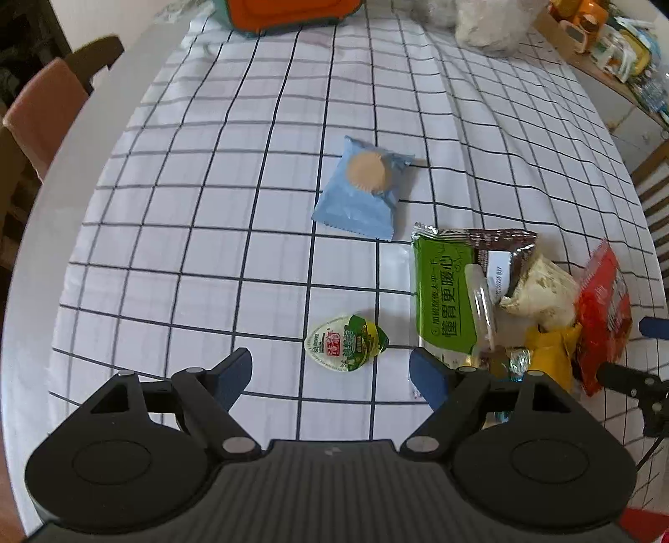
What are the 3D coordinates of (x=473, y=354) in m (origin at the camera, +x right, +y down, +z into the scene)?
(0.093, 0.049, 0.184)

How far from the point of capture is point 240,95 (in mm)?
272

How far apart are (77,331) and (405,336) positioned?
0.839ft

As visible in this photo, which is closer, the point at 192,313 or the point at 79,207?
the point at 192,313

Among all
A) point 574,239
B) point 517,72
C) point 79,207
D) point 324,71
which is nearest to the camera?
point 79,207

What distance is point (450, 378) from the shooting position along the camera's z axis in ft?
0.32

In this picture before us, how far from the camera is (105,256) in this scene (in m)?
0.21

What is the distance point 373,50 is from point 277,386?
15.25 inches

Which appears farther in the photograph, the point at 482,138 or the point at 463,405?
the point at 482,138

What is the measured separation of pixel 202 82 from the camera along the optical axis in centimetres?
27.8

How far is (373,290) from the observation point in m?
0.22

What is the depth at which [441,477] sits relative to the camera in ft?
0.16

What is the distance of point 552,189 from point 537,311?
168 millimetres

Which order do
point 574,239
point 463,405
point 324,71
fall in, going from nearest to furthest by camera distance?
point 463,405 → point 574,239 → point 324,71

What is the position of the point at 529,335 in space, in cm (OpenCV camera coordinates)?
(15.5, 4.5, 20.6)

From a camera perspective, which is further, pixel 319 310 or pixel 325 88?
pixel 325 88

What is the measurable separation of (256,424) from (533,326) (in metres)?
0.22

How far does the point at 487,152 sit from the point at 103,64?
641mm

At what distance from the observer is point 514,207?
25.1cm

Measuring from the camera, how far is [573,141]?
0.30m

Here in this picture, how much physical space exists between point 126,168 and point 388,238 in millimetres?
248

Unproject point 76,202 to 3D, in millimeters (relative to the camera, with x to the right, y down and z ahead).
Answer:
(-248, -74, 225)

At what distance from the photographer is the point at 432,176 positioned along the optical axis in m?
0.25
